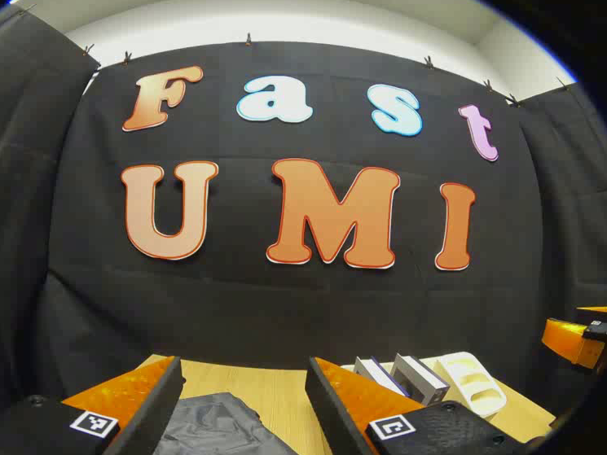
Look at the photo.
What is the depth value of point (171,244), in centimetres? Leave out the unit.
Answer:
66.9
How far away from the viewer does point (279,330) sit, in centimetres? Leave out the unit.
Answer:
72.8
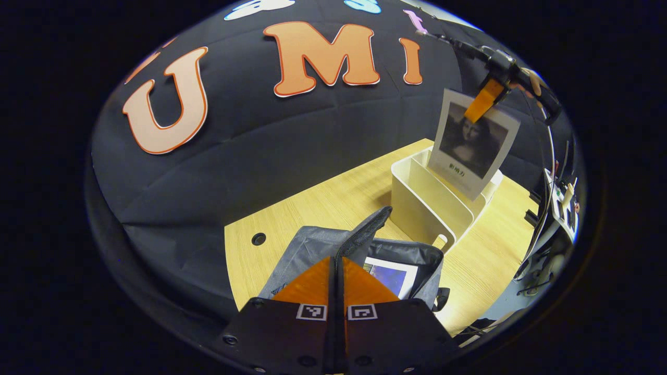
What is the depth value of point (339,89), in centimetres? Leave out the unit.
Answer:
44.5
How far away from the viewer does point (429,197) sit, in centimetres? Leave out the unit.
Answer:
41.4
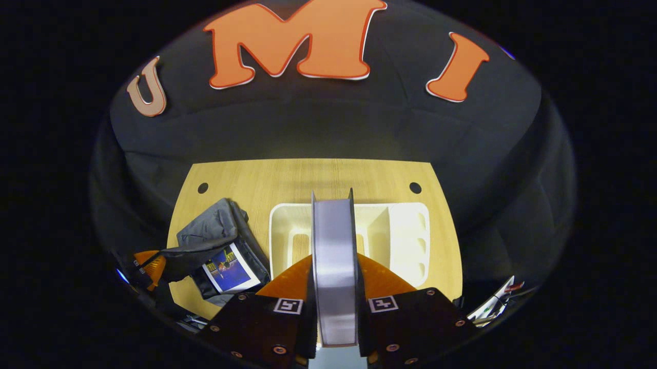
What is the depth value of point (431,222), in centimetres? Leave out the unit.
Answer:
49.4
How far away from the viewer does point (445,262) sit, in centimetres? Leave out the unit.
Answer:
40.8
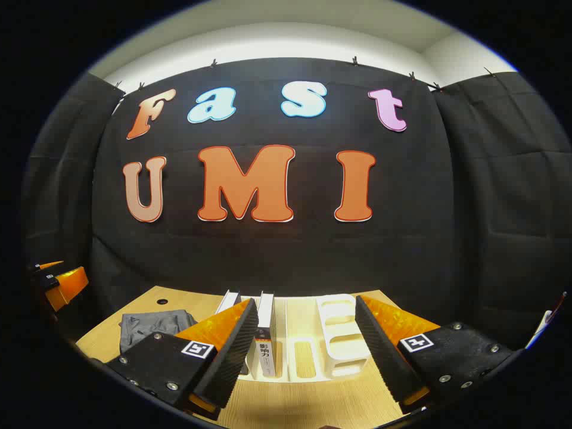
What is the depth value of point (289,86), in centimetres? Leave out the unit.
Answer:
58.9
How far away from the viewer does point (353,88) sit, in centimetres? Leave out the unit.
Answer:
58.6
